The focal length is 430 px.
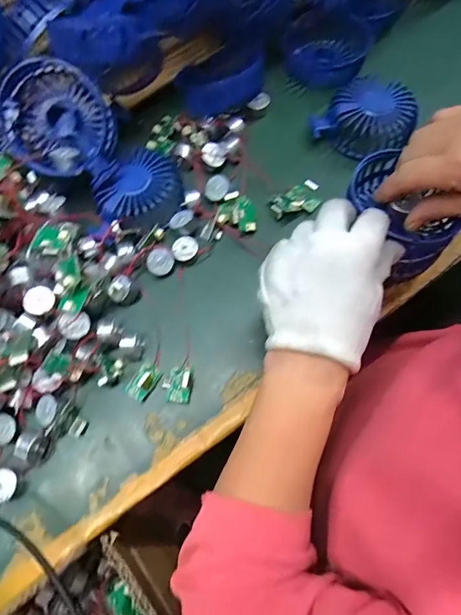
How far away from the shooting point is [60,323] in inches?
13.47

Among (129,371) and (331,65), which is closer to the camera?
(129,371)

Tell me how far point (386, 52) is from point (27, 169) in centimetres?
46.2

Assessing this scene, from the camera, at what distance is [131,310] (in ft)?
1.259

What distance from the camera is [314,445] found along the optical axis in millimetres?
265

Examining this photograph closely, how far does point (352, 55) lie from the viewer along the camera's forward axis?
0.470 m

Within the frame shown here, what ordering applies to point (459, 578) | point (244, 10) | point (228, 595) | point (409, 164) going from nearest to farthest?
1. point (459, 578)
2. point (228, 595)
3. point (409, 164)
4. point (244, 10)

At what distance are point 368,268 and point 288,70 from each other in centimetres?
33.5

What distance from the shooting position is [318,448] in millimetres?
266

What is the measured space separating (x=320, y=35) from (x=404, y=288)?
0.305 m

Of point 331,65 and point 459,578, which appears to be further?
point 331,65

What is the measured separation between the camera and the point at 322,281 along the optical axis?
0.250 meters

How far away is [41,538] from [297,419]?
22.2 cm

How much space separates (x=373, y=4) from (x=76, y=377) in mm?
487

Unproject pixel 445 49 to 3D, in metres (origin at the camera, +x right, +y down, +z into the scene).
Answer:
(0.294, -0.352, 0.582)

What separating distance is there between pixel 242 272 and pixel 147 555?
334 millimetres

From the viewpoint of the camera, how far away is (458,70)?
2.038ft

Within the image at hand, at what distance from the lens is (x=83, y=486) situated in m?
0.339

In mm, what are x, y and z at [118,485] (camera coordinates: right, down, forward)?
(-87, 139, 332)

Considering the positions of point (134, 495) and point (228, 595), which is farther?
point (134, 495)

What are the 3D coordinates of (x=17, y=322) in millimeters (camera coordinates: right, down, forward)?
(-168, 11, 336)

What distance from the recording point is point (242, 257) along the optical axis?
15.68 inches

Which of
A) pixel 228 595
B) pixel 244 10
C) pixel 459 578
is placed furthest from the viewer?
pixel 244 10
